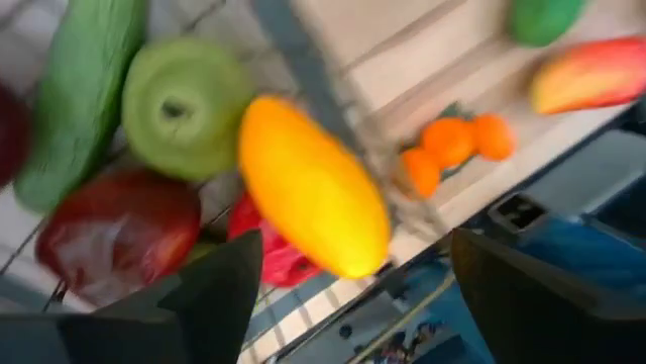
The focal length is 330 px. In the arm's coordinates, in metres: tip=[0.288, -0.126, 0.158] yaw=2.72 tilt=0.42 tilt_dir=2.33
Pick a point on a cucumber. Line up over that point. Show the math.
Cucumber: pixel (75, 91)
Where the gripper would land: (303, 175)
Offset right in the image ≈ -0.097 m
Offset up in the image ≈ 0.033 m
Image right, in the arm's axes = (cos(yaw), sin(yaw)) = (cos(2.72), sin(2.72)) = (-0.912, 0.409)
Image up, in the arm's axes = (-sin(yaw), cos(yaw)) = (-0.409, -0.912)
Move = offset right * image right + offset up * image up = -0.097 * (-0.912, 0.409) + 0.033 * (-0.409, -0.912) = (0.075, -0.070) m
Goal = tip + move = (0.288, -0.126) + (0.075, -0.070) = (0.363, -0.196) m
Distance to move = sqrt(0.075^2 + (-0.070)^2) = 0.103 m
Lined up before the move (within 0.02 m)? 0.103 >= 0.02, so no
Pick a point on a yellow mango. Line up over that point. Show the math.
Yellow mango: pixel (314, 187)
Where the gripper would land: (303, 175)
Offset right in the image ≈ 0.004 m
Offset up in the image ≈ -0.006 m
Image right, in the arm's axes = (cos(yaw), sin(yaw)) = (cos(2.72), sin(2.72)) = (-0.912, 0.409)
Image up, in the arm's axes = (-sin(yaw), cos(yaw)) = (-0.409, -0.912)
Move = offset right * image right + offset up * image up = 0.004 * (-0.912, 0.409) + (-0.006) * (-0.409, -0.912) = (-0.001, 0.007) m
Goal = tip + move = (0.288, -0.126) + (-0.001, 0.007) = (0.287, -0.119) m
Distance to move = sqrt((-0.001)^2 + 0.007^2) = 0.007 m
Lined up before the move (within 0.02 m)? 0.007 < 0.02, so yes
